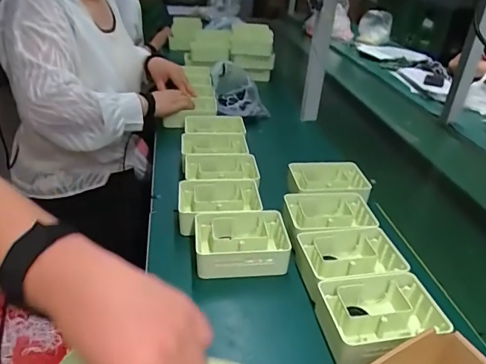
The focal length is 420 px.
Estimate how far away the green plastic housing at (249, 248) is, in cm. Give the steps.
Opposite edges: (194, 244), (291, 244)
Real span ~ 15.2 cm
Span in pixels = 291 - 194 = 97 px
Depth = focal length * real span / span in pixels = 420 * 15.2 / 97 = 65.8 cm
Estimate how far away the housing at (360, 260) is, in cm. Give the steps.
Opposite edges: (298, 270), (390, 240)
Real span ~ 14.6 cm
Span in pixels = sqrt((390 - 298)**2 + (270 - 240)**2) = 97 px
Depth = focal length * real span / span in pixels = 420 * 14.6 / 97 = 63.2 cm
